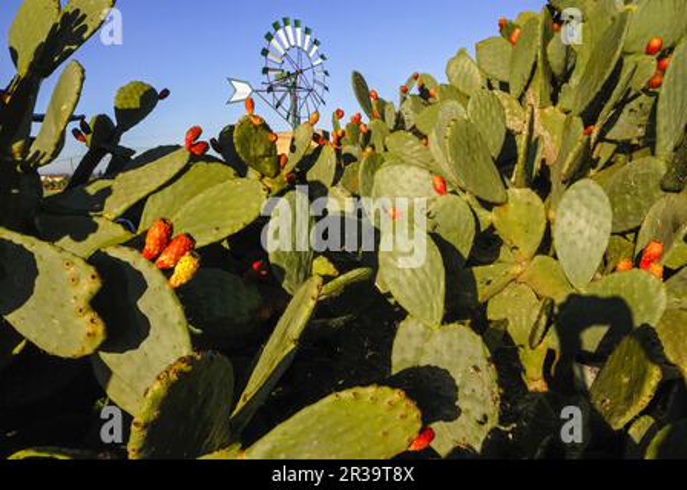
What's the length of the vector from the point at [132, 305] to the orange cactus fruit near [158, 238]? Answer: about 0.6 ft
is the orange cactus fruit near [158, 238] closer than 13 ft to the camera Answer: yes
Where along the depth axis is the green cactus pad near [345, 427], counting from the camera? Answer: about 4.2 ft
